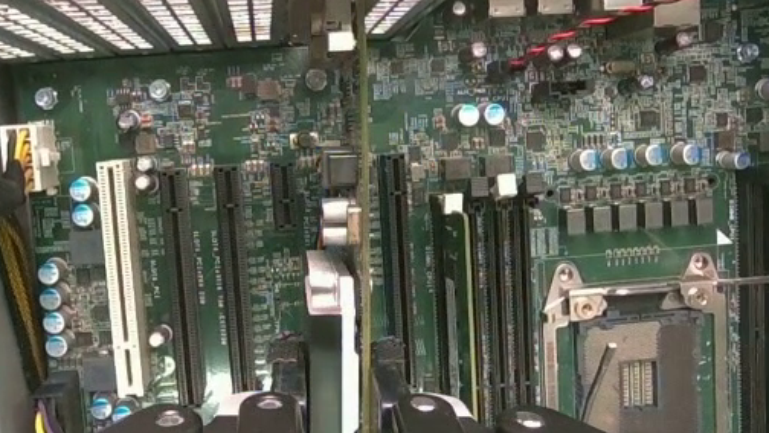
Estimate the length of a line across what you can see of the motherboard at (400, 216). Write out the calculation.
Real span ~ 27.7 cm
Edges: (41, 193), (745, 240)
Span in pixels = sqrt((745 - 41)**2 + (240 - 193)**2) = 706 px
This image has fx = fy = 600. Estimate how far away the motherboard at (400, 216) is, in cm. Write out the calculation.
Distance from the camera = focal length * real span / span in pixels = 600 * 27.7 / 706 = 23.5 cm
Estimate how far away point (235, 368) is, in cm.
23.0
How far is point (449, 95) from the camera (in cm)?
23.0
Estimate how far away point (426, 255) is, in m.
0.23
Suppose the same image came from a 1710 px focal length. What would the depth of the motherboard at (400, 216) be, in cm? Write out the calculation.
Distance from the camera = focal length * real span / span in pixels = 1710 * 27.7 / 706 = 67.1 cm
